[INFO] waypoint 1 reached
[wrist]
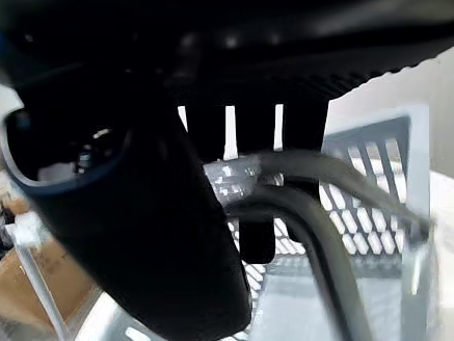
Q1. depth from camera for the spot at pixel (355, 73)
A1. 2.5 inches

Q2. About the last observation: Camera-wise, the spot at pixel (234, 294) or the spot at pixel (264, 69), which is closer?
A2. the spot at pixel (264, 69)

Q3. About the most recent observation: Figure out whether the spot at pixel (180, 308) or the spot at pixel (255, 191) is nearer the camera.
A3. the spot at pixel (180, 308)

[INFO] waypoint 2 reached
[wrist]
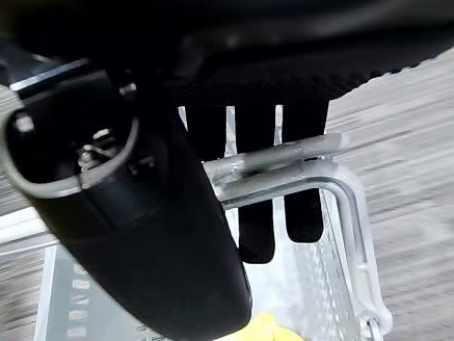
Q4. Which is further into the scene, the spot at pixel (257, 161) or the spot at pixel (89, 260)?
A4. the spot at pixel (257, 161)

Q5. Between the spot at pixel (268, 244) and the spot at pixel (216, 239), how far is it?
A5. 2.6 inches

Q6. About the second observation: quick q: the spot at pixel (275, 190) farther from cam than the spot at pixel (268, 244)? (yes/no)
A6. no

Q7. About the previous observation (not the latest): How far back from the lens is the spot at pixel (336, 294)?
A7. 4.6 inches

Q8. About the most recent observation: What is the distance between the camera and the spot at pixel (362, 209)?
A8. 4.2 inches

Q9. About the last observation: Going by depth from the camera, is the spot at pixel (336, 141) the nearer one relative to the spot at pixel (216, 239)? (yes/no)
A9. no

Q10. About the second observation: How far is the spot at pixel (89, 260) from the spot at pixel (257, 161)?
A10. 2.2 inches

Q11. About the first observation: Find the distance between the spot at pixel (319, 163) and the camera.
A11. 4.2 inches

